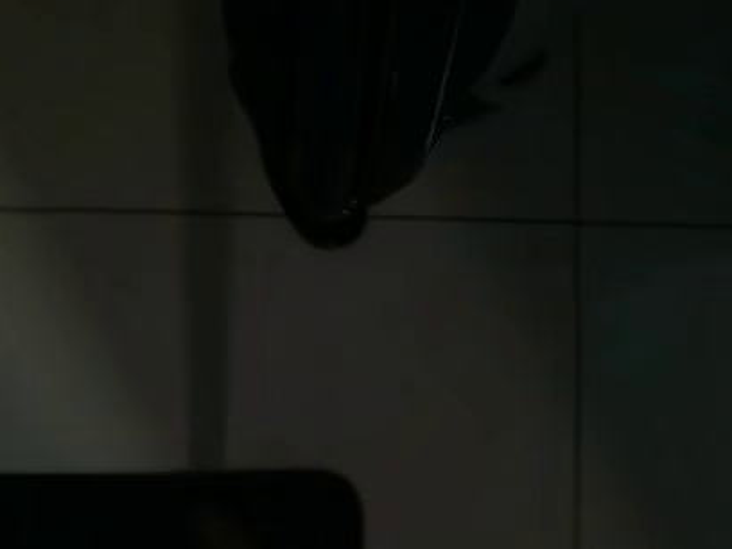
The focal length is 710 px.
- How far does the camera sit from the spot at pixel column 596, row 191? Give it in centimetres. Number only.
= 69.8
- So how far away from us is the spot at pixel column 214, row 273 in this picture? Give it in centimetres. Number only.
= 62.2
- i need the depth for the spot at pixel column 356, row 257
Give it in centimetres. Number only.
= 64.4
